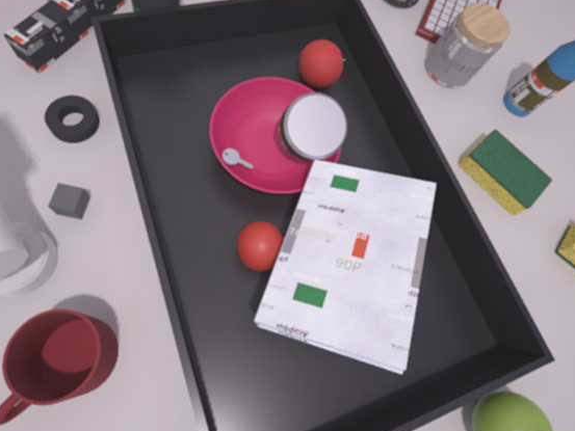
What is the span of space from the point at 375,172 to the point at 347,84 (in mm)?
225

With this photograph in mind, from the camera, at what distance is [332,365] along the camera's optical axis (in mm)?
490

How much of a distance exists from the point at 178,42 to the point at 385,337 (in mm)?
512

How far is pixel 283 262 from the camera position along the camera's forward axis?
1.420 ft

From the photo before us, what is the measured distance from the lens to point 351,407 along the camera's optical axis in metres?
0.479

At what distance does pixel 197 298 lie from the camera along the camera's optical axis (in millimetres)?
485

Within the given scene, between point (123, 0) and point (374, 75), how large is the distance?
1.382 feet

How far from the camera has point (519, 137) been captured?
2.216 ft

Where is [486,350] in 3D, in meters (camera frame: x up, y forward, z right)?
(-0.179, 0.535, 0.263)

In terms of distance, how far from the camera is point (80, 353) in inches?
17.31

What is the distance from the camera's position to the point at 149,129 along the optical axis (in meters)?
0.547

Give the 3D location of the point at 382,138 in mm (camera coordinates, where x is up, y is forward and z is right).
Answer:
(122, 618, 149)

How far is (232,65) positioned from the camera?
2.004 feet

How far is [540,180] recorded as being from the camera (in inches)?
23.87

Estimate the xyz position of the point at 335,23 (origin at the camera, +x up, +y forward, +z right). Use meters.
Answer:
(0.340, 0.682, 0.085)

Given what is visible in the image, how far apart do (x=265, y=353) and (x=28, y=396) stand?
244 mm
